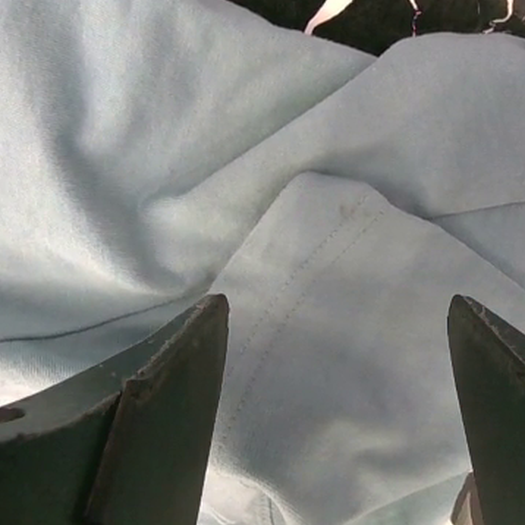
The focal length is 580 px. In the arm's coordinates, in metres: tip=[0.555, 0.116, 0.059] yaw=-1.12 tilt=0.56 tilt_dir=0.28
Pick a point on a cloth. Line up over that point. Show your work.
Cloth: pixel (104, 145)
Going straight down, the gripper lands at: (329, 275)
Error right in the image ≈ -0.061 m
Error up in the image ≈ 0.039 m
Image right, in the arm's axes = (cos(yaw), sin(yaw)) = (cos(-1.12), sin(-1.12)) = (0.436, -0.900)
Image up, in the arm's axes = (-sin(yaw), cos(yaw)) = (0.900, 0.436)
Move = error right * image right + error up * image up = -0.061 * (0.436, -0.900) + 0.039 * (0.900, 0.436) = (0.009, 0.072) m
Goal = tip + move = (0.555, 0.116) + (0.009, 0.072) = (0.564, 0.188) m
Length of the move = sqrt(0.009^2 + 0.072^2) = 0.073 m
Lined up to begin with (within 0.02 m)? 0.073 >= 0.02, so no
